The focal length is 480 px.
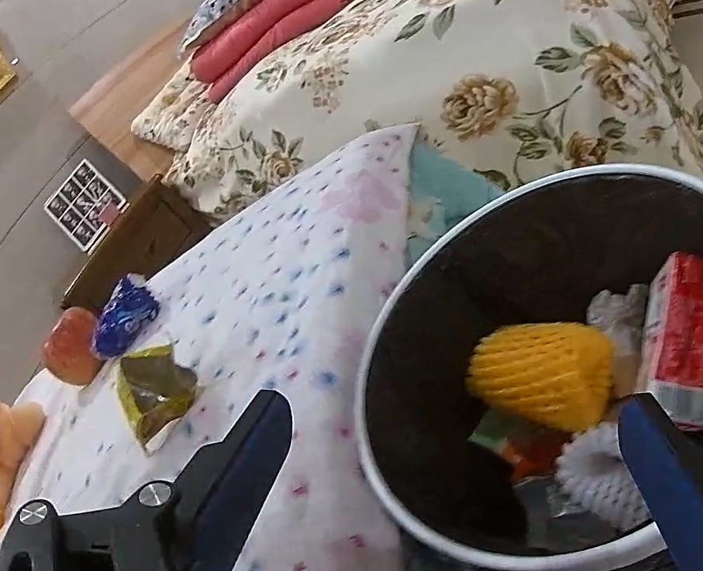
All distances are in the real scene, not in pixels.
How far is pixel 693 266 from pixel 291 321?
0.223 meters

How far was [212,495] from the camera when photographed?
8.0cm

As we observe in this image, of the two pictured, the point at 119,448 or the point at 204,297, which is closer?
the point at 119,448

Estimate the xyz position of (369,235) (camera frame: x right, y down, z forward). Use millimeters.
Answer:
(12, -33, 313)

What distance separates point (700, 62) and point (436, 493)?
49.90 inches

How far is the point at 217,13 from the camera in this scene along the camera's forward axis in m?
1.281

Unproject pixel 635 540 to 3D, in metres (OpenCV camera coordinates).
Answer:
(0.080, 0.079, 0.109)

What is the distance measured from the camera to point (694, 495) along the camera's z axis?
0.061 m

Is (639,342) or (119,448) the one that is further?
(119,448)

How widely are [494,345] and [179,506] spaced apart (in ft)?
0.686

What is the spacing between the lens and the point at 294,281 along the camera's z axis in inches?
12.14

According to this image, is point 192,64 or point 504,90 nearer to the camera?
point 504,90

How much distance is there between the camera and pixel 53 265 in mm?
1597

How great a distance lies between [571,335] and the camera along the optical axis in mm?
225

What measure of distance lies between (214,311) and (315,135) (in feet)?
2.563

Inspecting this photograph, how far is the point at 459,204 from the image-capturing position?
0.439 m

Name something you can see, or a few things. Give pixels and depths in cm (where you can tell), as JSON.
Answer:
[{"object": "red-and-white carton", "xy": [686, 336], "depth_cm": 18.6}, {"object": "floral bed", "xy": [480, 61], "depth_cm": 71.8}, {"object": "orange foam net", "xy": [542, 375]}, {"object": "red apple", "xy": [70, 348], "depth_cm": 47.8}]

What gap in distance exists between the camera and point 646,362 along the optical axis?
0.662 feet
